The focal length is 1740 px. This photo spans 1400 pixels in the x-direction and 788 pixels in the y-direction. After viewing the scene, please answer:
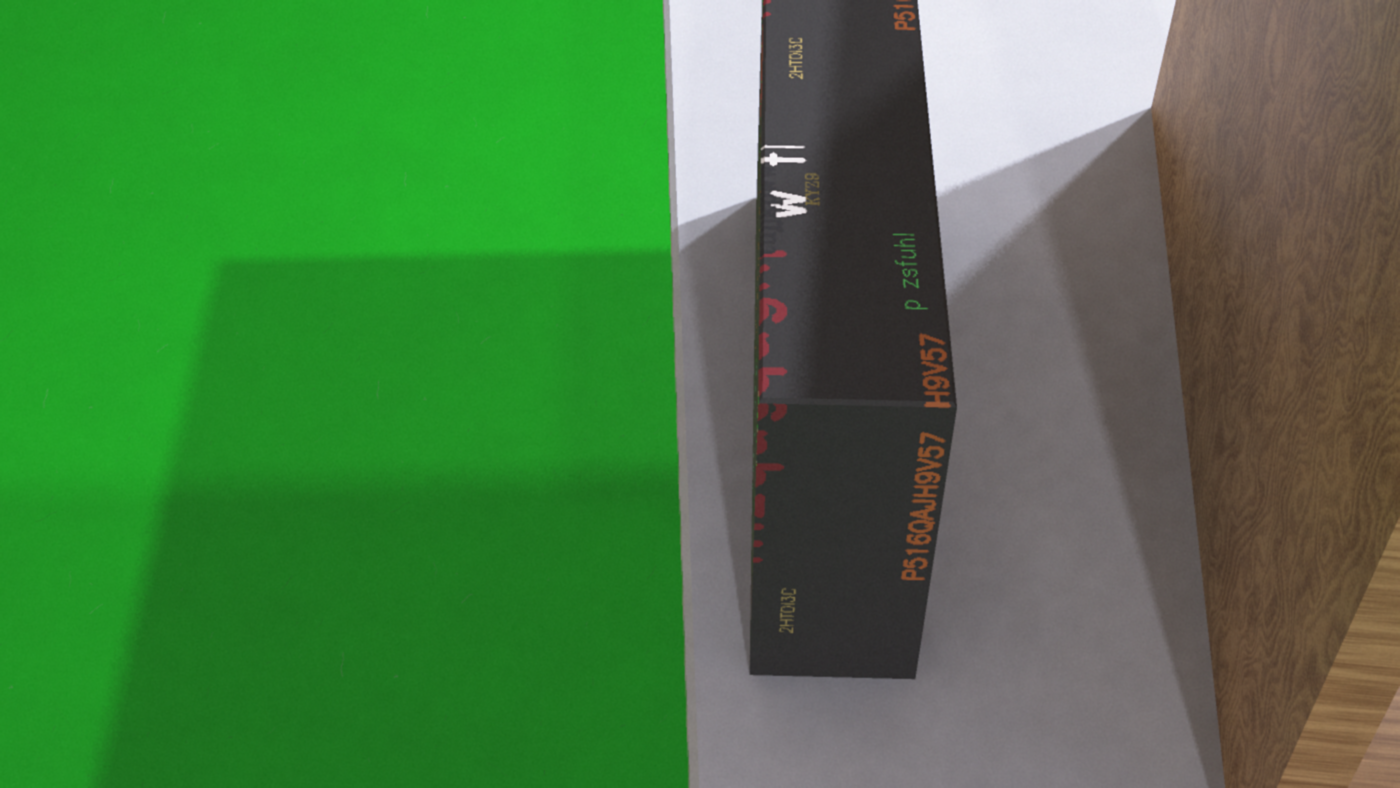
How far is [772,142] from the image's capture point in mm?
386

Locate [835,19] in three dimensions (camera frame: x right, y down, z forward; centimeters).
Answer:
(3.3, -9.0, 41.9)

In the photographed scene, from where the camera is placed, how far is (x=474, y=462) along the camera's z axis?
4.224 ft

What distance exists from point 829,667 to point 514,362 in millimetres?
984

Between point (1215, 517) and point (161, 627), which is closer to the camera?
point (1215, 517)

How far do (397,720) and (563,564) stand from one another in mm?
163

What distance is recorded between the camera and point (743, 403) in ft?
1.503

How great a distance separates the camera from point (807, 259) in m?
0.359

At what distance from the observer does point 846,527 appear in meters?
0.359

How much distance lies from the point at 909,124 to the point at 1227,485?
0.110 m

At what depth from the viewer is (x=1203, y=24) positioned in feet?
1.547

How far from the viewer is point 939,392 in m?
0.333

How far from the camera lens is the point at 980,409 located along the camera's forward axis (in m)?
0.457

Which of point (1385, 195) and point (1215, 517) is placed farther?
point (1215, 517)

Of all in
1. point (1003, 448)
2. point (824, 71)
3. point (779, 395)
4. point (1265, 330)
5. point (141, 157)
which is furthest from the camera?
point (141, 157)

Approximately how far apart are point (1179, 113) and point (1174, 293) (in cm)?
5.4

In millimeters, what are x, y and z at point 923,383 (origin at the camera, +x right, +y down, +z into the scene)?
(43, -2, 335)
